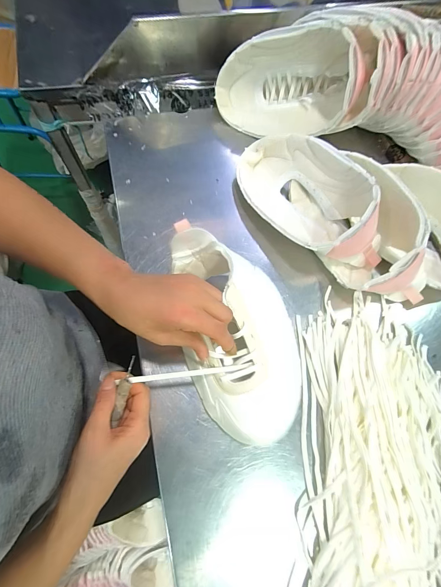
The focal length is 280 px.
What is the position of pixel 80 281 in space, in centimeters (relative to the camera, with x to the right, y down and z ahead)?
(-13.9, -1.2, 28.0)

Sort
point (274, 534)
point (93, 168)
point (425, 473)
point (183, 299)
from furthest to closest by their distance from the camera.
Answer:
point (93, 168), point (274, 534), point (425, 473), point (183, 299)

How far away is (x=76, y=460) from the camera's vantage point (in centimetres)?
25.7

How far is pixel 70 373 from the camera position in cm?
30.4

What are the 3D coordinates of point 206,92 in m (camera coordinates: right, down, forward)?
(-0.026, -0.373, 0.525)

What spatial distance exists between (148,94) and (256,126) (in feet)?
0.676

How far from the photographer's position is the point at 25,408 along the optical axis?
0.689 ft

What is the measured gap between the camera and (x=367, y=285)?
37.9 centimetres

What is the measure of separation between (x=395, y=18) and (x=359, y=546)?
0.671 meters

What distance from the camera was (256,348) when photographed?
31.3 cm

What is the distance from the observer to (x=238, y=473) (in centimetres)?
33.5

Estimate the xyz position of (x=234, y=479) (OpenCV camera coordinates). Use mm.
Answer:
(16, 220, 333)

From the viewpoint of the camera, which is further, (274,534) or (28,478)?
(274,534)

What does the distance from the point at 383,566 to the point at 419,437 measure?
142 mm

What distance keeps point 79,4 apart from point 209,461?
85.8 centimetres

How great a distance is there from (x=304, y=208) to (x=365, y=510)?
1.338 feet

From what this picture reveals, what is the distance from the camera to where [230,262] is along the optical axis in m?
0.324

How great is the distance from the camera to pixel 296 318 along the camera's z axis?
40.4cm

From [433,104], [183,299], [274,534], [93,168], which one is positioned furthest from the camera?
[93,168]

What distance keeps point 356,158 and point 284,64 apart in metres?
0.214

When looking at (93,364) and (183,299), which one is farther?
(93,364)

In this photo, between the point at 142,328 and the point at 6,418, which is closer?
the point at 6,418

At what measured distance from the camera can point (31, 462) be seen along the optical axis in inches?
8.01
